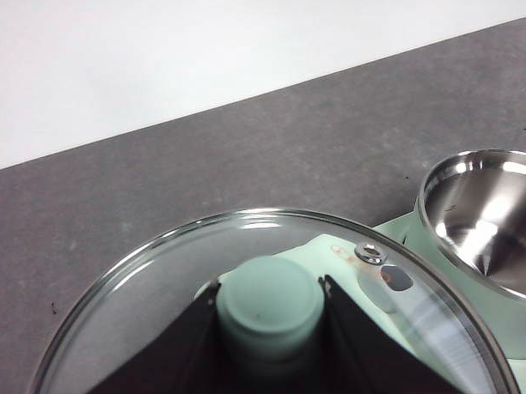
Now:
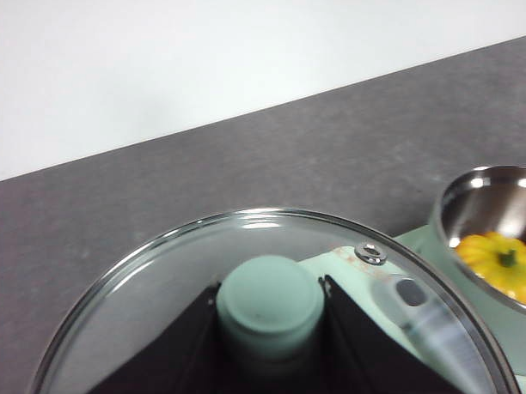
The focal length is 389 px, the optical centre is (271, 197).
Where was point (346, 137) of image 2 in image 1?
[334, 125]
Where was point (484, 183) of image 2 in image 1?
[468, 167]
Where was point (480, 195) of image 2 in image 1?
[465, 179]
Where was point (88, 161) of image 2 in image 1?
[73, 153]
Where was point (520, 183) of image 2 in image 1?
[504, 167]
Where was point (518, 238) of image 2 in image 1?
[503, 220]
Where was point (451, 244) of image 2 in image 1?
[437, 229]
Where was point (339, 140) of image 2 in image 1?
[327, 127]
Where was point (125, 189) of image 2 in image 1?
[111, 180]
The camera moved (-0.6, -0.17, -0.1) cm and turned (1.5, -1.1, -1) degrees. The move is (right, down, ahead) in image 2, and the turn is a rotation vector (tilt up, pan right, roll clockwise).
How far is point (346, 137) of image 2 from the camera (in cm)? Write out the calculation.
Same point in image 1: (334, 125)
Lens distortion: small
Corrected for the turn = (334, 125) rotated by (-1.5, 1.1, 1) degrees = (343, 136)
Disparity in x = 343 - 346 = -3 px, too small to triangulate
Depth ≈ 62.9 cm
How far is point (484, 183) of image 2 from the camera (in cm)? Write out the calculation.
Same point in image 1: (468, 167)
Lens distortion: small
Corrected for the turn = (468, 167) rotated by (-1.5, 1.1, 1) degrees = (478, 181)
Disparity in x = 478 - 484 = -6 px, too small to triangulate
Depth ≈ 33.9 cm
